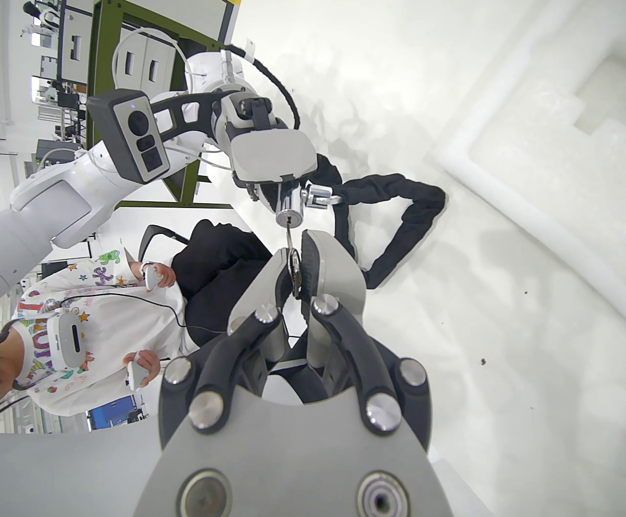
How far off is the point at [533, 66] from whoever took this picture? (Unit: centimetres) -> Looks like 14.1 cm.
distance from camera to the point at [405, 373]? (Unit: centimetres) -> Close to 7.0 cm.
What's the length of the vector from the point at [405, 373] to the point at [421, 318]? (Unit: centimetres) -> Estimated: 22.5 cm.
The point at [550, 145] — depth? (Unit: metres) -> Roughly 0.146 m.
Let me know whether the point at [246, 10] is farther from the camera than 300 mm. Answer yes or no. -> yes
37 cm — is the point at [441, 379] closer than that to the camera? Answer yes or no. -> yes
